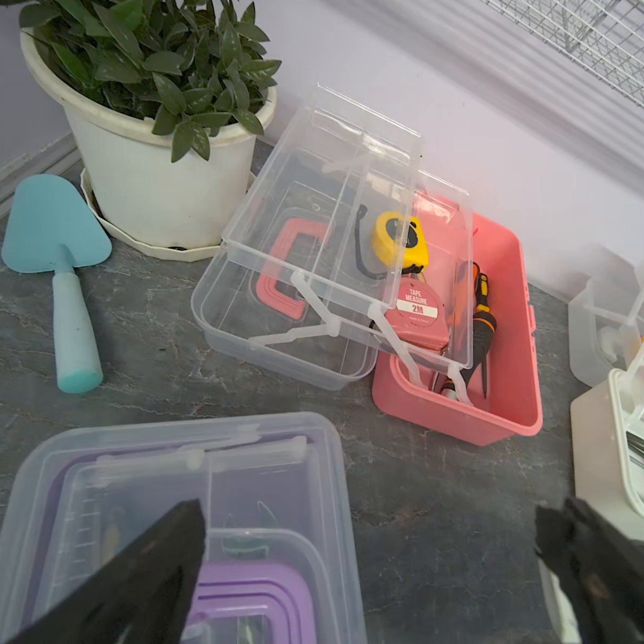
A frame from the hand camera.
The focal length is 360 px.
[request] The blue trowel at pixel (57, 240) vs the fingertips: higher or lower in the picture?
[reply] higher
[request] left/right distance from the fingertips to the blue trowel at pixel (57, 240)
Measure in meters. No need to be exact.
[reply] left by 0.28
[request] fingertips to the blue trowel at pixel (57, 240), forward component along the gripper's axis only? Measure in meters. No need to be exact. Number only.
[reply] 0.25
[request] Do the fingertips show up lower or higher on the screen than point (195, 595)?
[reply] higher
